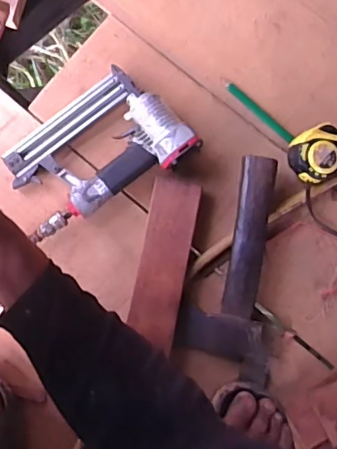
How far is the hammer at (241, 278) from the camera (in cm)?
65.8
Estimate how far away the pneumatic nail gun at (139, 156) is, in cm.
68.1
